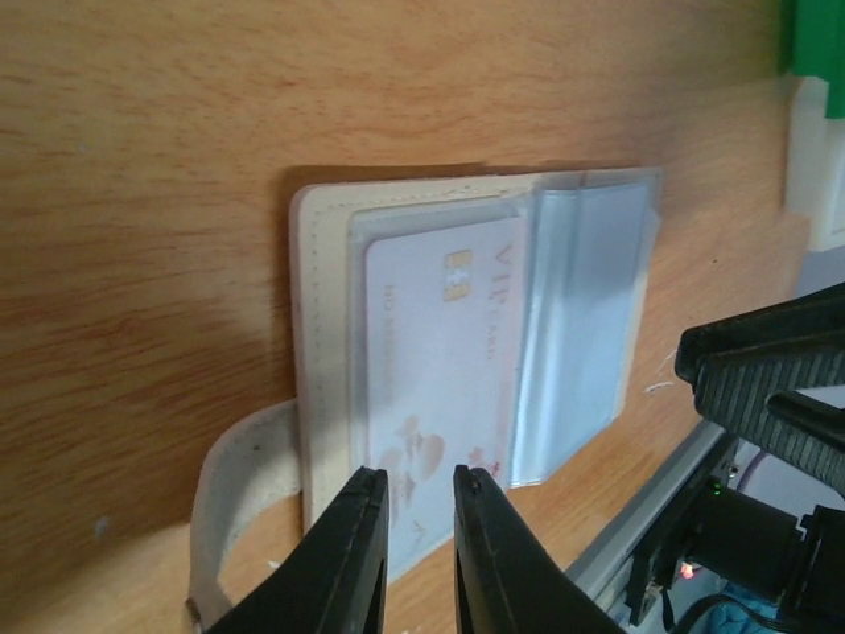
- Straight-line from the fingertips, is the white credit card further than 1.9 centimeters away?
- Yes.
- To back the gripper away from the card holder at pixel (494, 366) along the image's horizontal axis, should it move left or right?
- Left.
